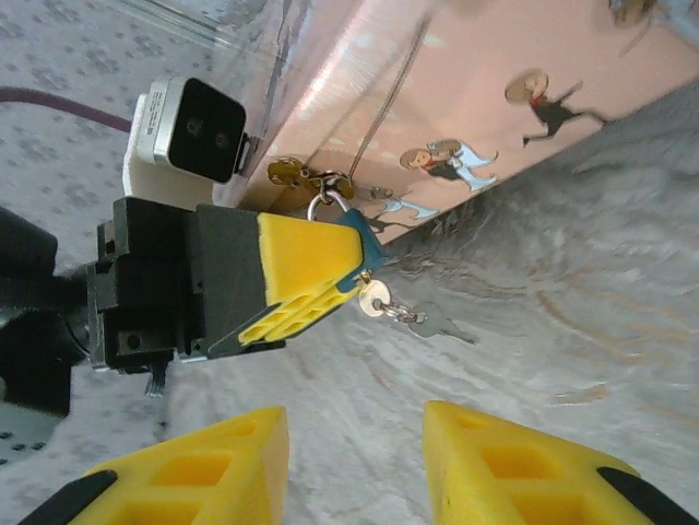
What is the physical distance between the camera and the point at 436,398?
251 mm

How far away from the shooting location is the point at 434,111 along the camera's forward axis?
13.3 centimetres

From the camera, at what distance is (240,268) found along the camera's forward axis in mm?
159

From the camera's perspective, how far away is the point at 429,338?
0.261m

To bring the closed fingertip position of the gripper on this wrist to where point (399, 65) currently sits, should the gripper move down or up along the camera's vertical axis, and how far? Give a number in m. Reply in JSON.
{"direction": "up", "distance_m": 0.090}

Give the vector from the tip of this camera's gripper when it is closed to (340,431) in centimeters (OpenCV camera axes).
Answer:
(-1.0, 9.2, 22.7)

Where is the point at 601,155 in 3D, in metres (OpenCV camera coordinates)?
(0.113, -0.048, 0.191)

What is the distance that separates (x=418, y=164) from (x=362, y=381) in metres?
0.191

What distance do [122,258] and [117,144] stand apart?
0.654 meters

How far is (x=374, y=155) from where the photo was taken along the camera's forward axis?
0.523ft

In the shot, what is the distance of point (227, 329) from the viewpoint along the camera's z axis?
15.9cm

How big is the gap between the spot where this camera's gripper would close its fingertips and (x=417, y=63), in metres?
0.094

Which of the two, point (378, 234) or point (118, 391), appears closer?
point (378, 234)

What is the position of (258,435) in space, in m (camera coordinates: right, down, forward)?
(-0.017, 0.031, 0.076)

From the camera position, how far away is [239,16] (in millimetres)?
645

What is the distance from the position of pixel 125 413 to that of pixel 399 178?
2.336ft

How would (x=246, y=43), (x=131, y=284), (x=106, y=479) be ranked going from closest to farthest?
(x=106, y=479)
(x=131, y=284)
(x=246, y=43)

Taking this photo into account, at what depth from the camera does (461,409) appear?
3.41 inches

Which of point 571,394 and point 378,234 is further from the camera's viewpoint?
point 378,234

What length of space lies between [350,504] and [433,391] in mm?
118

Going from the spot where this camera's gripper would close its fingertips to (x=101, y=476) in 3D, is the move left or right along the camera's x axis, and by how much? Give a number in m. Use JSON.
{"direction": "left", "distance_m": 0.039}

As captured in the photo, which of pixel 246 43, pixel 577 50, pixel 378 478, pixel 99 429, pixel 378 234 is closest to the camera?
pixel 577 50

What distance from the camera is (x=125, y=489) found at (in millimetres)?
60

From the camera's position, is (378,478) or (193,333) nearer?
(193,333)

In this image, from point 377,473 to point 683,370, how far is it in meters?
0.192

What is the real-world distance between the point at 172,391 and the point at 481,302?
62.3 cm

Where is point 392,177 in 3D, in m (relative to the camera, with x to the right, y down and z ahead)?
(0.016, -0.034, 0.172)
